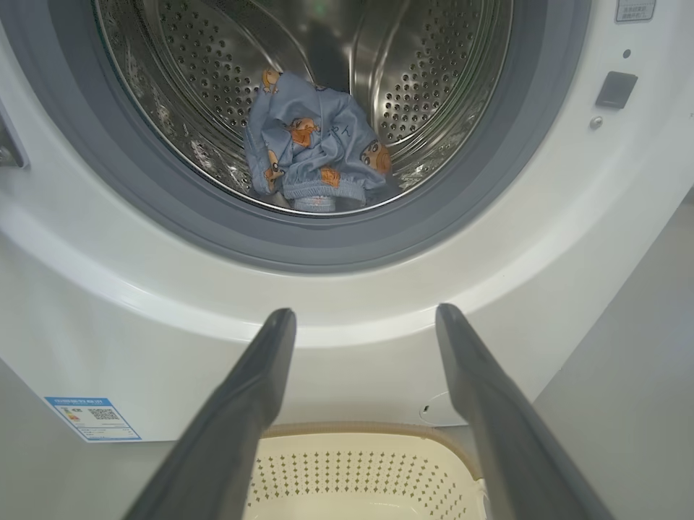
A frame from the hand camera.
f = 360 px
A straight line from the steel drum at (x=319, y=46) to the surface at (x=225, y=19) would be 0.125 metres long.
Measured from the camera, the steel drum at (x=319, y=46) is 0.491 metres away.
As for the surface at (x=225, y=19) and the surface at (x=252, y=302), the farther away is the surface at (x=225, y=19).
